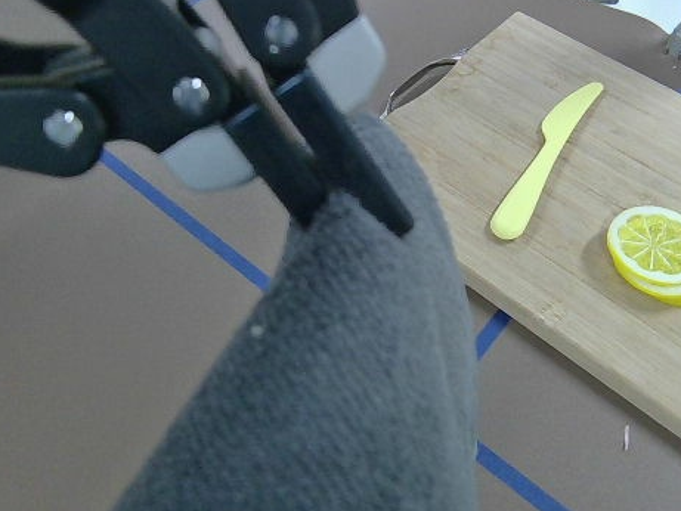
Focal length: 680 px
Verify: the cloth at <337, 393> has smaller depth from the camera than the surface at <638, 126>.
yes

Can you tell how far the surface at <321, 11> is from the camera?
12.0 cm

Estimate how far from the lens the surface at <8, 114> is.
11.8 cm

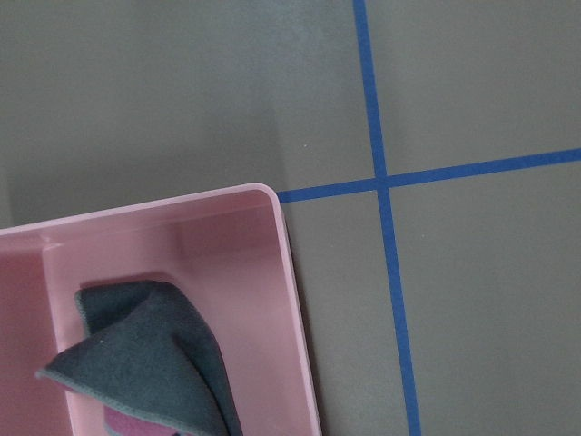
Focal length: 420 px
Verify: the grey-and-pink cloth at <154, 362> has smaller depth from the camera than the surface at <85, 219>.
no

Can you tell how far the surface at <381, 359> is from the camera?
36.2 cm

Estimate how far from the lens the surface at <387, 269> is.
36.0 cm

